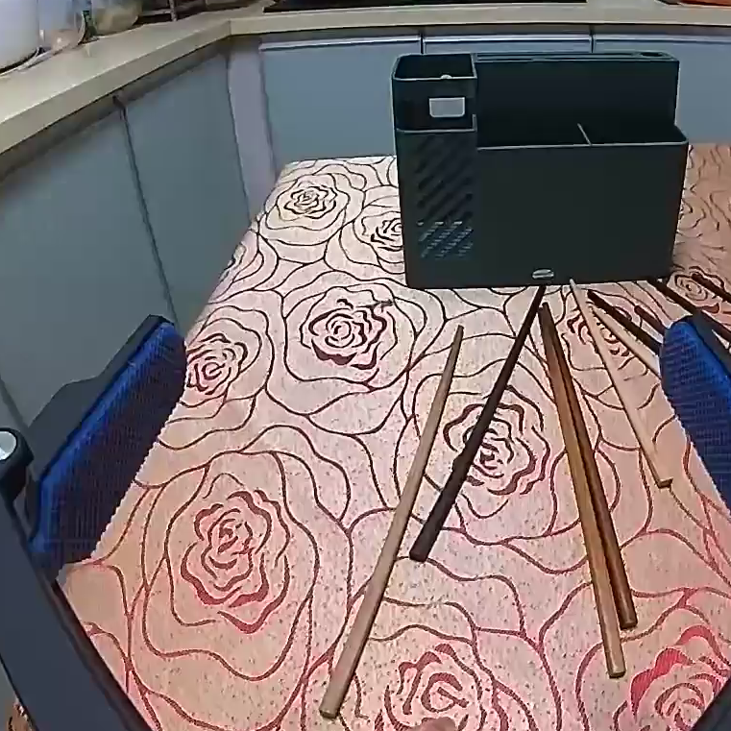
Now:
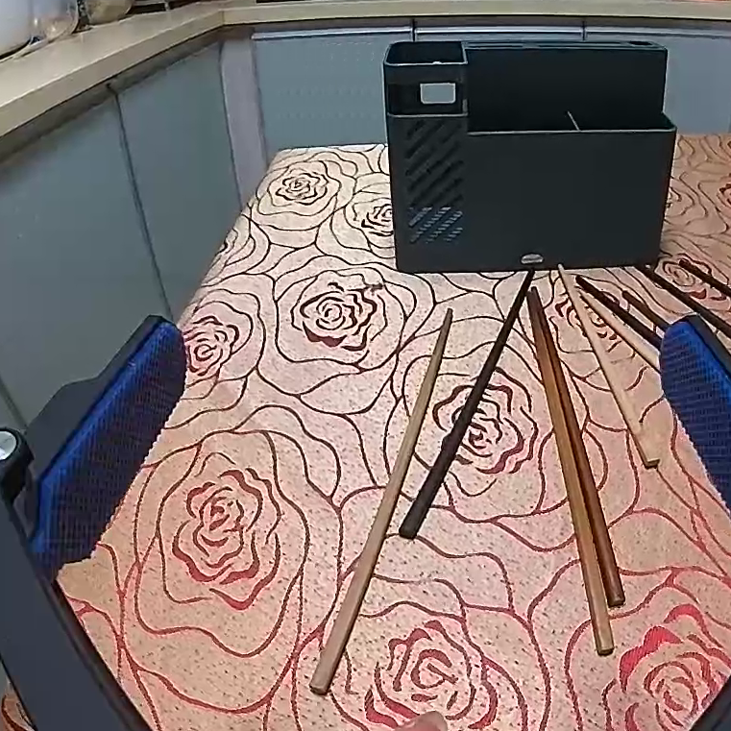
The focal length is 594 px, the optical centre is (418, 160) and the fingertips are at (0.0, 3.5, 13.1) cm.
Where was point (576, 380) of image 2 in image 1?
[588, 398]
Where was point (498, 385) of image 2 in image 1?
[509, 404]
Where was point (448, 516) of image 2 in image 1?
[459, 538]
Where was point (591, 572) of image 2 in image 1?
[603, 594]
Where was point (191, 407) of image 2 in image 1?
[199, 427]
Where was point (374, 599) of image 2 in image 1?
[384, 622]
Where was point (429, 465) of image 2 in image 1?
[440, 486]
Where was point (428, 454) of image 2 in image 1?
[439, 475]
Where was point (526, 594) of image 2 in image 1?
[538, 617]
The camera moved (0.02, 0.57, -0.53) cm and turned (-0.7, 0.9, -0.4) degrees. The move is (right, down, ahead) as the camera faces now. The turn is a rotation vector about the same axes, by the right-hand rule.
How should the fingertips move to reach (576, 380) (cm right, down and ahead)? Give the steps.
Match in image 1: (588, 398)
Lens distortion: too large to triangulate
Depth by eye ≈ 33.0 cm
Right of the camera ≈ 9.5 cm
Down from the camera ≈ 13.2 cm
Offset = (right, down, depth) - fingertips = (9.5, 13.2, 33.0) - (0.0, 3.5, 13.1) = (9.5, 9.7, 19.9) cm
Between the fingers? no
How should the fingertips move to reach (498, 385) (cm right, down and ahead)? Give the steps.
Match in image 1: (509, 404)
Lens distortion: too large to triangulate
Depth by eye ≈ 33.2 cm
Right of the camera ≈ 4.7 cm
Down from the camera ≈ 13.4 cm
Offset = (right, down, depth) - fingertips = (4.7, 13.4, 33.2) - (0.0, 3.5, 13.1) = (4.7, 9.9, 20.1) cm
Between the fingers? no
